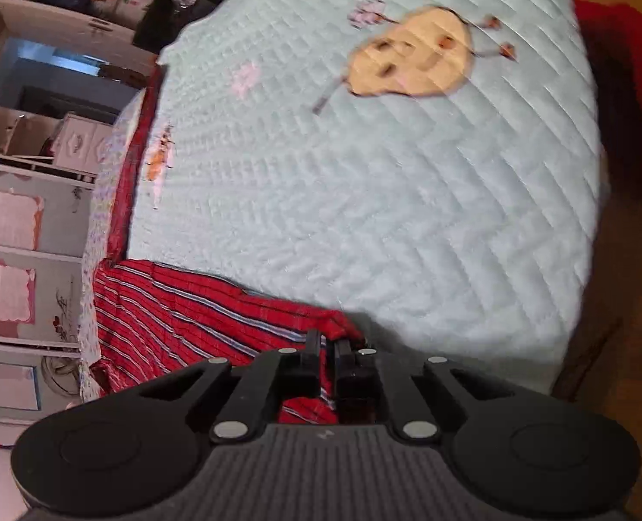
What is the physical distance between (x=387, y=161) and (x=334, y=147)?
0.041 metres

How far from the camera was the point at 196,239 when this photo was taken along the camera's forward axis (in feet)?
0.995

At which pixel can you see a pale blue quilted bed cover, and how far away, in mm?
(369, 194), 165 mm

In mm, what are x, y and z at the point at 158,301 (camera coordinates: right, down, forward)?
(-182, 46, 326)

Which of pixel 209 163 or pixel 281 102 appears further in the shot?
pixel 209 163

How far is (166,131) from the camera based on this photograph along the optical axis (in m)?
0.446

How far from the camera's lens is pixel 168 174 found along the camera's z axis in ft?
1.321

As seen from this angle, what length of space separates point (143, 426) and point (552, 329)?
0.134 meters

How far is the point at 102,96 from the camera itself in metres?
2.821

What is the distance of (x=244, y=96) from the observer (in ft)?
0.904

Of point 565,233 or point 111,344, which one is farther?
point 111,344

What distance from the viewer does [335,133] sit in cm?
18.6

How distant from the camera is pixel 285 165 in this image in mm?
217

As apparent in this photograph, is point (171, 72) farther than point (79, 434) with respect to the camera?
Yes

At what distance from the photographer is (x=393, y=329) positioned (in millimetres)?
148

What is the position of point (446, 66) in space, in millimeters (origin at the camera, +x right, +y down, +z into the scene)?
(64, -101, 134)

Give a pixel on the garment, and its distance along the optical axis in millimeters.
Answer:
(175, 310), 294 millimeters

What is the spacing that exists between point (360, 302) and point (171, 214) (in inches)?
11.91

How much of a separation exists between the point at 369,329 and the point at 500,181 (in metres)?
0.094
